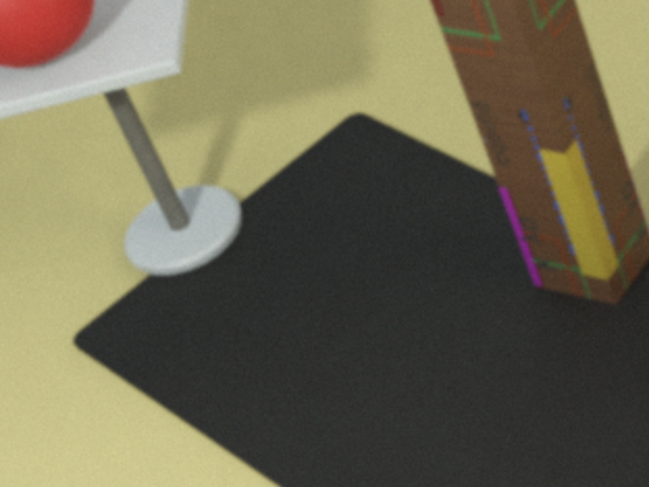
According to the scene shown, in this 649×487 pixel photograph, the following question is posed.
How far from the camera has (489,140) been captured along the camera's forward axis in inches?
41.86

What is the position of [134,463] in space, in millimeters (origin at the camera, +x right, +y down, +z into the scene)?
(-91, 106, 1130)

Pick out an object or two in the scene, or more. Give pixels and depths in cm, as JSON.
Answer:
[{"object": "box", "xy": [537, 96], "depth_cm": 102.0}]

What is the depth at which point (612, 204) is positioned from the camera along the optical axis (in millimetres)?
1077

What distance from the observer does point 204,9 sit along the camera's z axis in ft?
4.630

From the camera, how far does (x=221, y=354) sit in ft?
3.822

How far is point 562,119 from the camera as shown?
103.1 centimetres

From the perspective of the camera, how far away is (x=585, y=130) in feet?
3.435

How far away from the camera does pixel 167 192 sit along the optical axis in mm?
1222

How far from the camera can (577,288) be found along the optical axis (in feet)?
3.626
